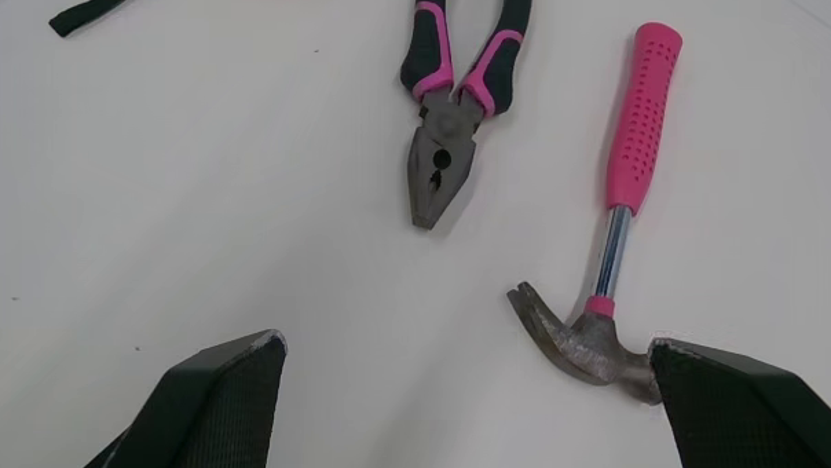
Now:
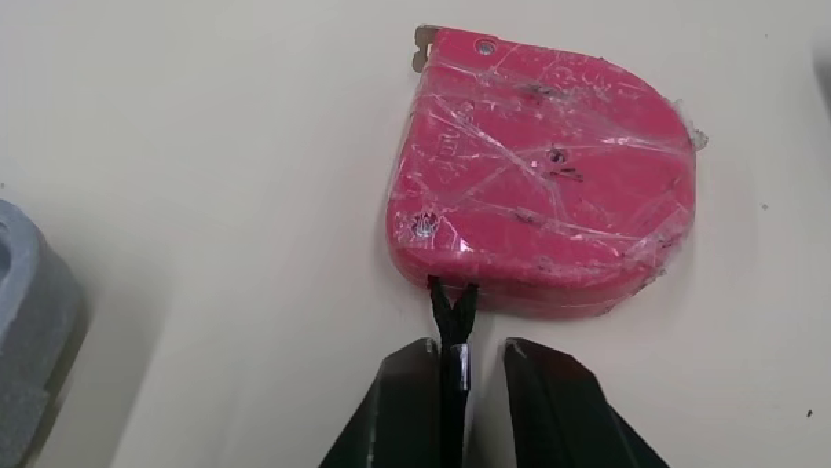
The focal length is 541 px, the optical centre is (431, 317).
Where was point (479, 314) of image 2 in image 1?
out of view
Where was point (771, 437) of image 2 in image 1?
[309, 37]
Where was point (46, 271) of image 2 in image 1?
out of view
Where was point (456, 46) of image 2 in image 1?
out of view
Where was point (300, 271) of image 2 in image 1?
out of view
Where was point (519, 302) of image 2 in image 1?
out of view
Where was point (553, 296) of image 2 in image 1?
out of view
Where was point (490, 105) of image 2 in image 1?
out of view
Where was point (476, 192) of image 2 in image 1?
out of view
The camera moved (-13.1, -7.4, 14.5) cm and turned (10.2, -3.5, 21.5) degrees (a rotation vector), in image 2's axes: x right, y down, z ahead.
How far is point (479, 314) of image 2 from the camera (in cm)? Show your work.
In image 1: out of view, so can't triangulate
Depth ≈ 10.7 cm
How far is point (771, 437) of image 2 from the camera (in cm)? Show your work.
In image 1: (309, 37)
Lens distortion: small
Corrected for the turn = (309, 37) rotated by (-10.2, 3.5, -21.5) degrees = (280, 203)
Shift in x = 280 − 771 = -491 px
Pixels from centre = 280 − 431 = -151 px
Depth = (focal length × move right − pixels from centre × move ahead) ÷ shift = (541 × (-13.1) − (-151) × 14.5) ÷ (-491) = (-7087.1 − (-2189.5)) ÷ (-491) = -4897.6 ÷ (-491) = 10.0 cm
